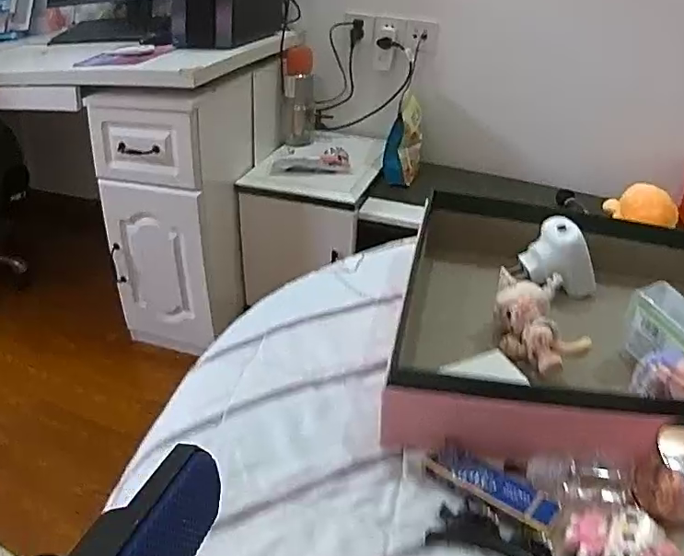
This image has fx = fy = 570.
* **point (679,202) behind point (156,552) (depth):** 4.1 feet
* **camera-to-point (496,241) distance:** 1.6 feet
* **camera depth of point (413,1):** 4.3 feet
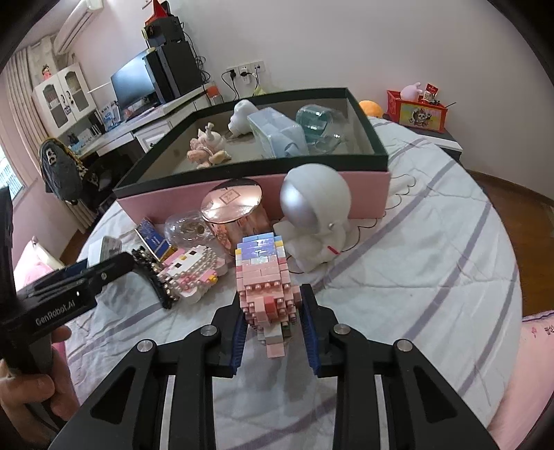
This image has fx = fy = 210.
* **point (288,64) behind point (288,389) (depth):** 2.8 feet
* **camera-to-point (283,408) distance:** 0.3 feet
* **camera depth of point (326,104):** 0.9 feet
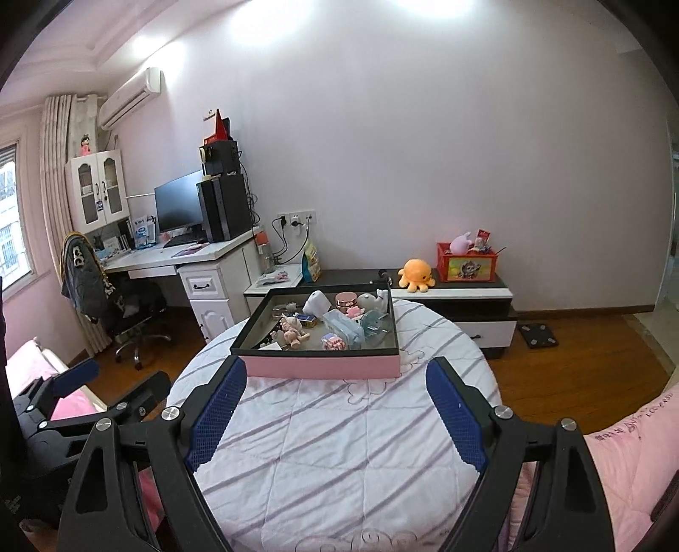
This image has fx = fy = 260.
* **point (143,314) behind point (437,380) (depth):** 4.6 feet
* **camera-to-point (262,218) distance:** 5.3 feet
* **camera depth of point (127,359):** 5.2 feet
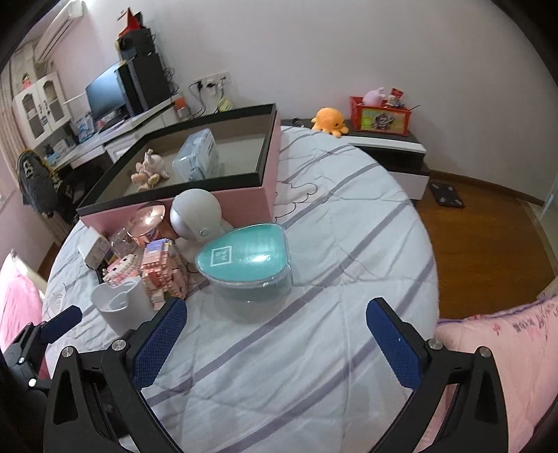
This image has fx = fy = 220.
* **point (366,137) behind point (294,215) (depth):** 2.4 feet
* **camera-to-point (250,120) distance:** 1.1 feet
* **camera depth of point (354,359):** 0.4 feet
